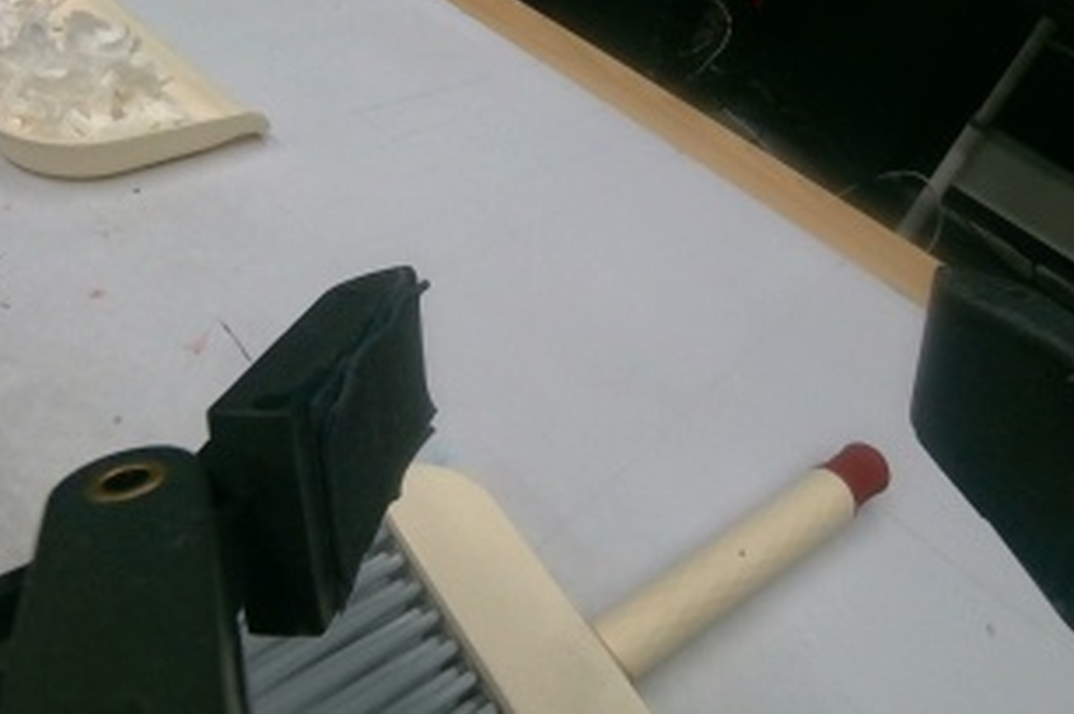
- Teleop here, how wide is the brush handle seen at (767, 540) so I can set the jaws?
- 1.8 cm
- depth from camera for the brush handle seen at (767, 540)
- 25.0 cm
